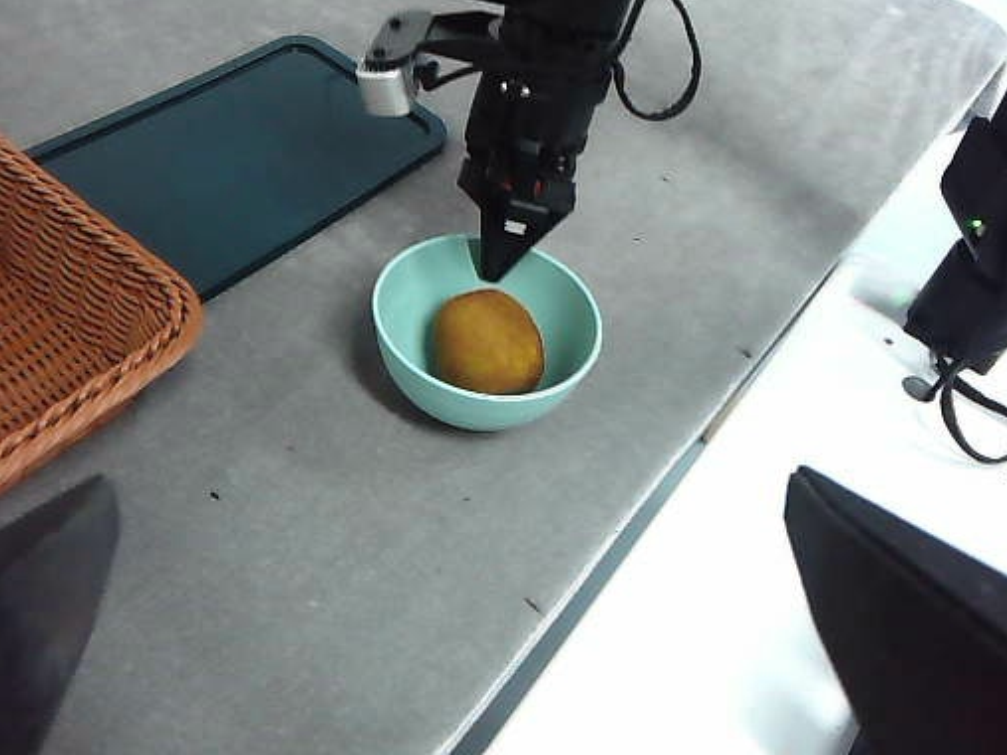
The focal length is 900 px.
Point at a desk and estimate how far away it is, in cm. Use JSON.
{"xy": [302, 599], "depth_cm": 40.3}
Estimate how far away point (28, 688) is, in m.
0.101
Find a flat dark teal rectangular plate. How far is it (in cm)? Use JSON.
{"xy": [241, 148], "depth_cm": 60.0}
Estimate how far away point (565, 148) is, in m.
0.450
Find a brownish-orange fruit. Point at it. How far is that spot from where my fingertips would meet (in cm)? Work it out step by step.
Where the fingertips would meet: at (463, 495), depth ~ 12.3 cm
Brownish-orange fruit: at (485, 338), depth ~ 46.4 cm
Forward = object depth - fingertip depth = 46.4 - 12.3 = 34.1 cm
Right of the fingertips ~ 1.4 cm
Down from the fingertips ~ 0.1 cm
Distance = sqrt(forward**2 + right**2 + down**2) = sqrt(34.1**2 + 1.4**2 + 0.1**2) = 34.1 cm
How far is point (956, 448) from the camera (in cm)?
52.1
